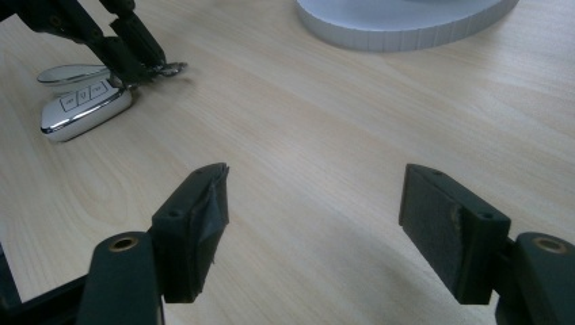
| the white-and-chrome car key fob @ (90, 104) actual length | 6.4 centimeters. |
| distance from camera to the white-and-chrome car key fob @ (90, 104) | 21.1 centimeters. |
